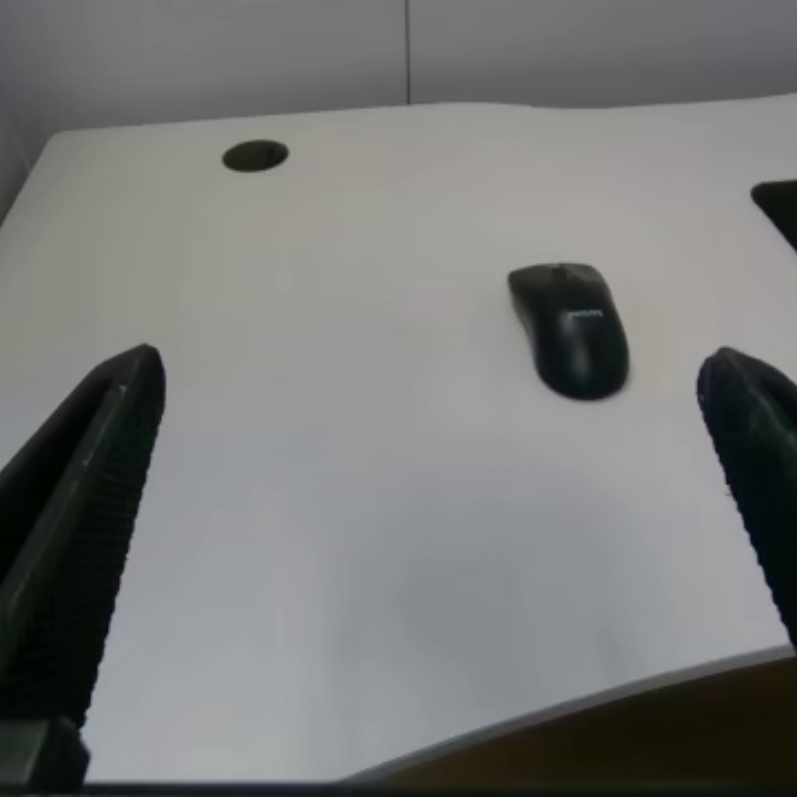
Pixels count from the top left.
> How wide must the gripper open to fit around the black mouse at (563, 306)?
About 5.0 centimeters, judging by the image.
